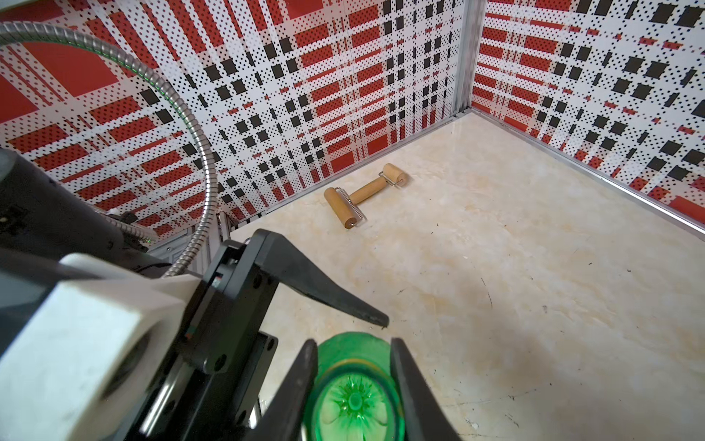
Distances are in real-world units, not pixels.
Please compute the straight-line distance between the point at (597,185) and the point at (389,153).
43.7 cm.

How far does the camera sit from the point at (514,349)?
34.2 cm.

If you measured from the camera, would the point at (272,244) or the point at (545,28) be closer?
The point at (272,244).

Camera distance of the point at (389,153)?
67.3 cm.

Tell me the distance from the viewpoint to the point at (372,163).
63.9 cm.

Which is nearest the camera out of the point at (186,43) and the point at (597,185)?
The point at (186,43).

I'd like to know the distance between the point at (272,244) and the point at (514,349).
37.2 cm.

